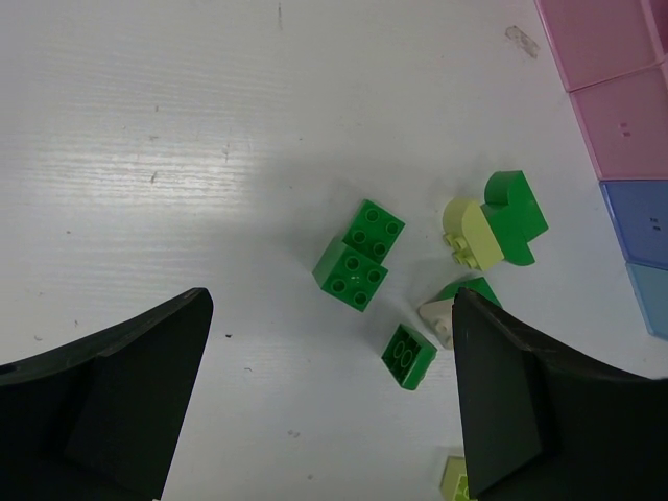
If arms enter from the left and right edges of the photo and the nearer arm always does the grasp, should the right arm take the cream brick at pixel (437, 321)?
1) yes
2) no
1
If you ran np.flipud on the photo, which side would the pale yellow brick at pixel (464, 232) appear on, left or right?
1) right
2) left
1
